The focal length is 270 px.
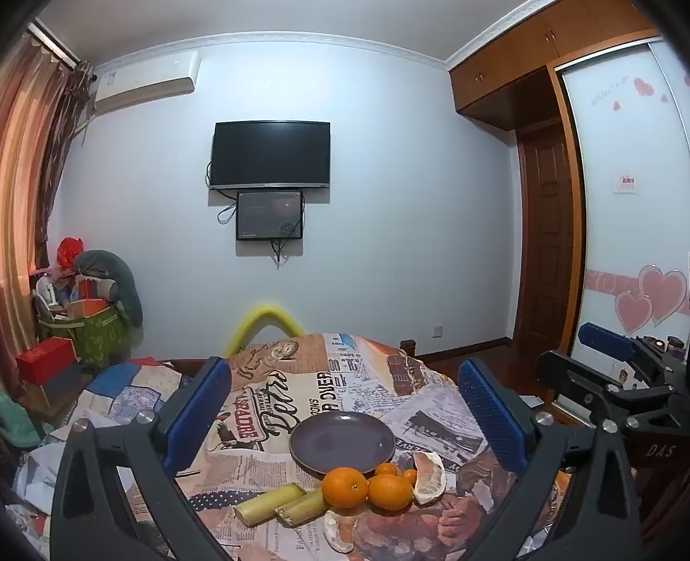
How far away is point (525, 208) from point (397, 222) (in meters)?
1.26

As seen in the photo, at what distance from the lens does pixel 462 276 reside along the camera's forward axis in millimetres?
2037

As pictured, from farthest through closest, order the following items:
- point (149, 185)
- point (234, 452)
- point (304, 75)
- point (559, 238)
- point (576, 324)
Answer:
1. point (559, 238)
2. point (304, 75)
3. point (149, 185)
4. point (576, 324)
5. point (234, 452)

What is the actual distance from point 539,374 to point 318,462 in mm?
413

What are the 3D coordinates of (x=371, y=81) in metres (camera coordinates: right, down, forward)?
(0.197, -1.465, 1.623)

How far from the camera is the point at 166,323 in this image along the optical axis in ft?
4.92

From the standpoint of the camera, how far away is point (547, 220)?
1.74m

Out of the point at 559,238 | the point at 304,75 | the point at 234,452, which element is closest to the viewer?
the point at 234,452

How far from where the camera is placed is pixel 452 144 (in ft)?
6.08

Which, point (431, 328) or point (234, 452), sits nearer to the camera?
point (234, 452)

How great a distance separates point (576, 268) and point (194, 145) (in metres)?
2.31

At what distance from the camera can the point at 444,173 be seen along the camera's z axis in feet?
6.13

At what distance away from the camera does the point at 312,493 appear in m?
0.30

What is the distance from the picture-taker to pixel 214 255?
1.54 meters

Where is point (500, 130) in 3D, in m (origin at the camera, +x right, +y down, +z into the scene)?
(1.453, -1.405, 1.968)

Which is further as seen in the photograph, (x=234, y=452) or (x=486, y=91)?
(x=486, y=91)

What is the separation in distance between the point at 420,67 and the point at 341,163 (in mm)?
1198

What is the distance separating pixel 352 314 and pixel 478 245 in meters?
1.18

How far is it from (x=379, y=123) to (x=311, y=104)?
491 mm

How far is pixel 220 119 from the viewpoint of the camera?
1.42 m

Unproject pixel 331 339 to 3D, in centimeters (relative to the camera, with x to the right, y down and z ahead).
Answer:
(-4.6, 20.8, 94.8)

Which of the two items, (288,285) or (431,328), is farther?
(431,328)

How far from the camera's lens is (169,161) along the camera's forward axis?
137.2 cm
